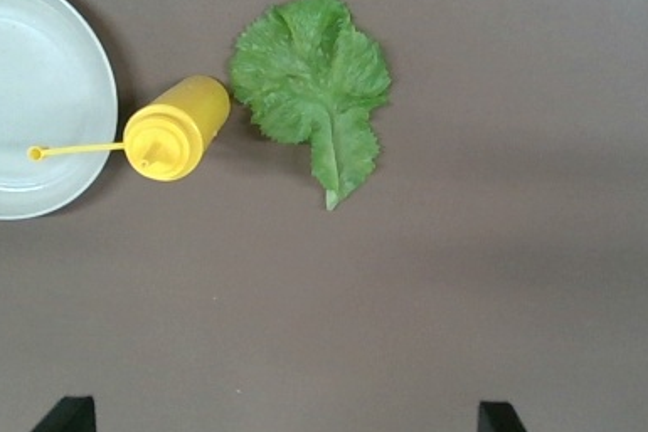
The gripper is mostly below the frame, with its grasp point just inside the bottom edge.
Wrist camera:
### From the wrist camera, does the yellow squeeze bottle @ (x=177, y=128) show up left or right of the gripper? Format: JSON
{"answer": "left"}

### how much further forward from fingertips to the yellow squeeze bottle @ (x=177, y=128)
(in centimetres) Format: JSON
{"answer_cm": 23}

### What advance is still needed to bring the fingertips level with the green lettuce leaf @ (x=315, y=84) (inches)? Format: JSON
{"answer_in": 14}

